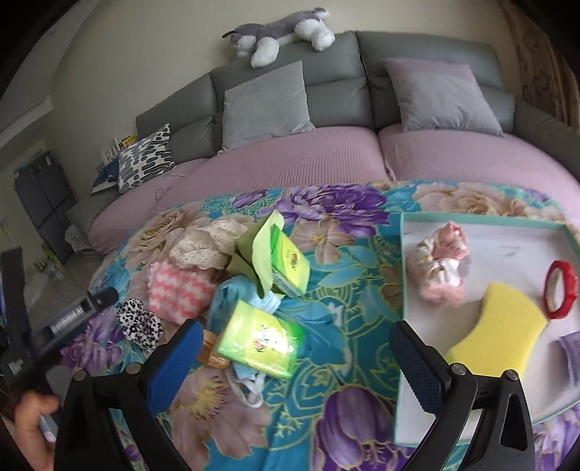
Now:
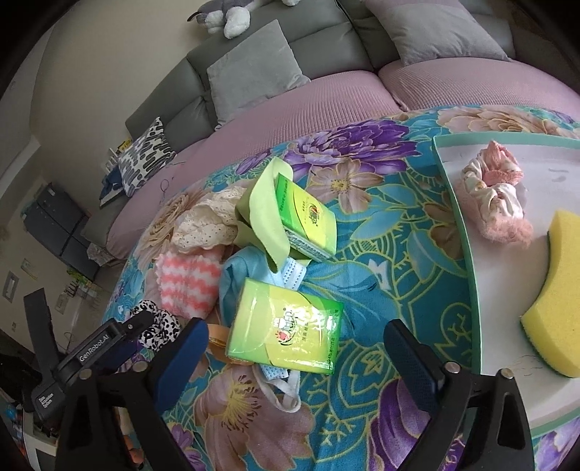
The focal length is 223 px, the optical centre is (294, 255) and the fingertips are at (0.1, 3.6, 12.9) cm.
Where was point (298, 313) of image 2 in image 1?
[272, 331]
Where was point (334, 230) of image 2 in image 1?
[307, 275]
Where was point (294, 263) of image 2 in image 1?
[272, 295]
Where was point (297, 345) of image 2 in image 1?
[268, 353]
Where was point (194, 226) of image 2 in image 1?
[192, 246]
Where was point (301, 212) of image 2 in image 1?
[285, 258]
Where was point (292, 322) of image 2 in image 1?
[267, 336]
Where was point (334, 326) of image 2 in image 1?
[295, 345]
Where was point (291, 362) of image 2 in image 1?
[262, 366]
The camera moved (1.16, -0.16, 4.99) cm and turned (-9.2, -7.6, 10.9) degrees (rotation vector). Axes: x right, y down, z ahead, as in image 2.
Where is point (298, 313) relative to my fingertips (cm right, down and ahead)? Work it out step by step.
Same point in image 1: (272, 331)
Lens distortion: small
Without the rotation = (272, 331) rotated by (9.2, 7.6, -10.9) degrees = (313, 293)
Parallax in y = 293 - 313 = -20 px
Pixels from centre = 293 - 255 = 38 px
Depth = (focal length * move down - pixels from centre * move ahead) / parallax = (223 * (-0.16) - 38 * 4.99) / (-20) = (-35.68 - 189.62) / (-20) = -225.3 / (-20) = 11.3 cm
Right of the camera = (x - centre x) * depth / focal length = (298 - 294) * 11.3 / 223 = 0.2 cm
Down from the camera = (y - centre y) * depth / focal length = (313 - 255) * 11.3 / 223 = 2.9 cm
From the fingertips = (right, down, depth) - fingertips = (0.2, 2.9, 11.3) - (0.1, 3.6, 12.9) = (0.1, -0.7, -1.6) cm
If I closed now, would that point be between the fingertips? maybe
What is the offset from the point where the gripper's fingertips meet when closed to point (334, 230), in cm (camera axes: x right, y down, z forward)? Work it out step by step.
Same point in image 1: (307, 275)
Lens distortion: small
Without the rotation = (307, 275) rotated by (9.2, 7.6, -10.9) degrees = (337, 234)
Parallax in y = 234 - 230 = 4 px, too small to triangulate
Depth by eye ≈ 17.9 cm
Right of the camera = (x - centre x) * depth / focal length = (334 - 294) * 17.9 / 223 = 3.2 cm
Down from the camera = (y - centre y) * depth / focal length = (230 - 255) * 17.9 / 223 = -2.0 cm
From the fingertips = (right, down, depth) - fingertips = (3.2, -2.0, 17.9) - (0.1, 3.6, 12.9) = (3.1, -5.6, 5.0) cm
If I closed now, would that point be between the fingertips? no
